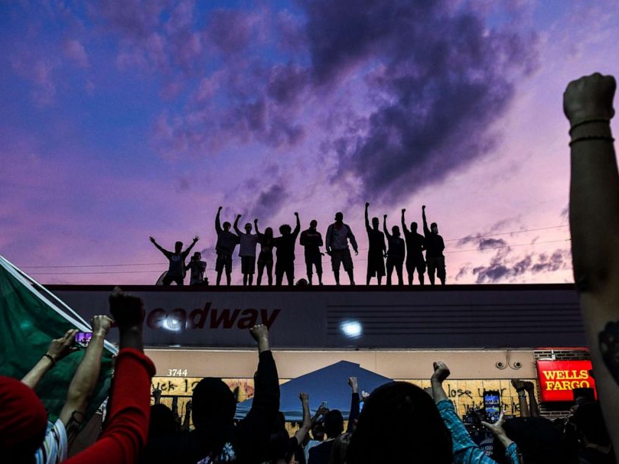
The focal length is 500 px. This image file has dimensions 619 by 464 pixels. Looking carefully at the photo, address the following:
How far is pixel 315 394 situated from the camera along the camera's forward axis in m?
10.5

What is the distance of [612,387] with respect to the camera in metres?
1.07

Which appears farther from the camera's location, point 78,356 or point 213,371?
point 213,371

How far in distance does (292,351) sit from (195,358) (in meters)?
3.25

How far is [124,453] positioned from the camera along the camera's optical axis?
149cm

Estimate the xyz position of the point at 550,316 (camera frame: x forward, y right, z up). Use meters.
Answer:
(14.60, 7.14, -2.50)

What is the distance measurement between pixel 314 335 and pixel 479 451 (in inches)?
484

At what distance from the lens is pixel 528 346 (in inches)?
567

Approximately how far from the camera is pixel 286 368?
656 inches

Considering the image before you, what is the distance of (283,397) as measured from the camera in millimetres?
10761

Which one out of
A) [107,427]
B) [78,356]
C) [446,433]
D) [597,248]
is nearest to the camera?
[597,248]

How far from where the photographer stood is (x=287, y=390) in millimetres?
10805

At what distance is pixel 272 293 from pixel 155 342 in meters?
3.69

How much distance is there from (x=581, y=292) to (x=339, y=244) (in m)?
14.5

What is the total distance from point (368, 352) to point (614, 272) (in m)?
15.6

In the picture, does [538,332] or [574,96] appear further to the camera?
[538,332]

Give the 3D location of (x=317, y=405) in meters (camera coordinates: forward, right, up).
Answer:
(11.00, 0.19, -3.81)

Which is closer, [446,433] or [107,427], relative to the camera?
[107,427]

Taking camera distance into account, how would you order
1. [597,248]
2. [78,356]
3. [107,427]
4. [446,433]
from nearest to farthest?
[597,248], [107,427], [446,433], [78,356]

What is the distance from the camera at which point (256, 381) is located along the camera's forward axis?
3.14 m

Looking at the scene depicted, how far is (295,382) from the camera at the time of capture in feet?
35.4

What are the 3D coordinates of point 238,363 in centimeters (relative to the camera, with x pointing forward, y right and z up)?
(1655, -233, -432)

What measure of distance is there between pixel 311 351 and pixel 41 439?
14.9 metres
